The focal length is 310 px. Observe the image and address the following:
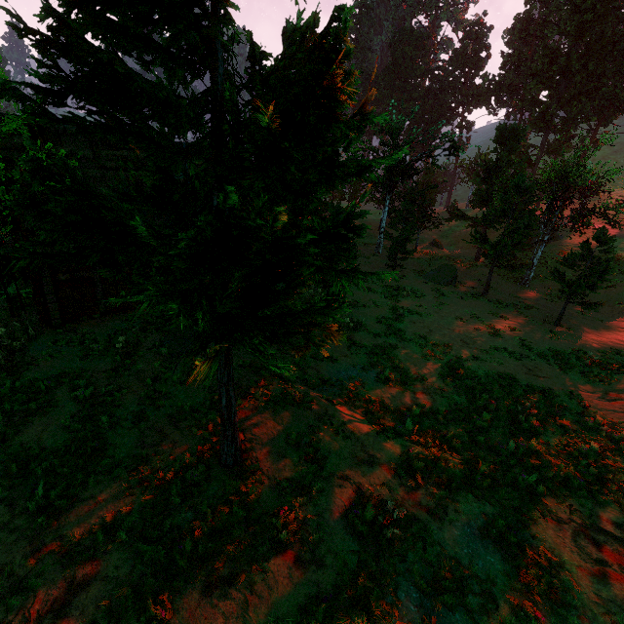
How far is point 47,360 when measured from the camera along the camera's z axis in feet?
37.2

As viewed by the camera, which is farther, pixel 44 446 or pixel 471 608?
pixel 44 446

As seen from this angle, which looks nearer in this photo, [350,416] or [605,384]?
[350,416]

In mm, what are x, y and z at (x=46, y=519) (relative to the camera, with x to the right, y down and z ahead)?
(-5375, 4192, 6312)

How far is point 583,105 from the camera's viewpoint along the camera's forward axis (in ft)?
125

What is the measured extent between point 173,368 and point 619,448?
48.3 ft

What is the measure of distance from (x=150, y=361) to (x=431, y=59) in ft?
233

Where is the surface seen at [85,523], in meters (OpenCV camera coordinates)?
(-4.61, 4.30, 6.35)

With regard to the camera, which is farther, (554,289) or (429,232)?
(429,232)

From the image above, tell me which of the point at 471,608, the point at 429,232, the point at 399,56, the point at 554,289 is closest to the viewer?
the point at 471,608

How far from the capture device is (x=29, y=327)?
40.1 feet

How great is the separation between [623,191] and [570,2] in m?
30.5

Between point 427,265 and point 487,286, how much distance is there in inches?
291

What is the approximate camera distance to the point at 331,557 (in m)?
5.87

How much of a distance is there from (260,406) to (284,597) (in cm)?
463

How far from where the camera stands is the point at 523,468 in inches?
330

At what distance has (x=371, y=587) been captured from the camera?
17.9 ft

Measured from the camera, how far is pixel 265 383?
10219mm

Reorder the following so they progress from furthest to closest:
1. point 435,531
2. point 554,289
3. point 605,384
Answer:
point 554,289
point 605,384
point 435,531

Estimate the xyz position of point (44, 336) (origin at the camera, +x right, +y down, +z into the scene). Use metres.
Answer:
(-10.77, 1.00, 12.55)

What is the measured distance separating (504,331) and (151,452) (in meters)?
19.1

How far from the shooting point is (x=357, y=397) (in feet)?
36.9

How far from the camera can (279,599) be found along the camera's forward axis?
5.24 meters
